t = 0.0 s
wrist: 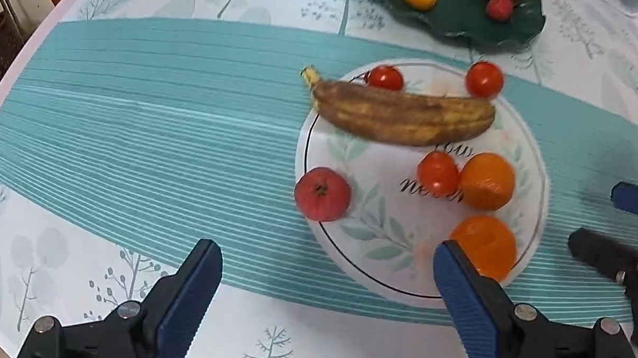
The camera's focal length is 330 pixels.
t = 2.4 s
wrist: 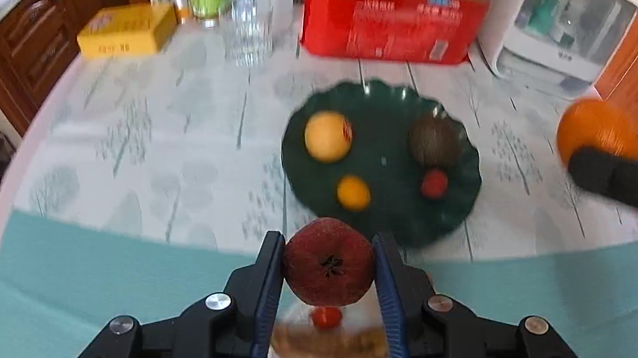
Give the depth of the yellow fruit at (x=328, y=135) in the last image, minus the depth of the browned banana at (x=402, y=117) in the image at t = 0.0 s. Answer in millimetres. 141 mm
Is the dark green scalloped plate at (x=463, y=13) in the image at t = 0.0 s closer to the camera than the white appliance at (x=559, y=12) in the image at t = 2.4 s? yes
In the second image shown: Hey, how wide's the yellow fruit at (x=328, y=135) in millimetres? 53 mm
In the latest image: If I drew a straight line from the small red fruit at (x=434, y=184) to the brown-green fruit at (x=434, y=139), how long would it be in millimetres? 50 mm
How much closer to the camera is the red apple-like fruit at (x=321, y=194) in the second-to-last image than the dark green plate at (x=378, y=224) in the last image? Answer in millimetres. 150 mm
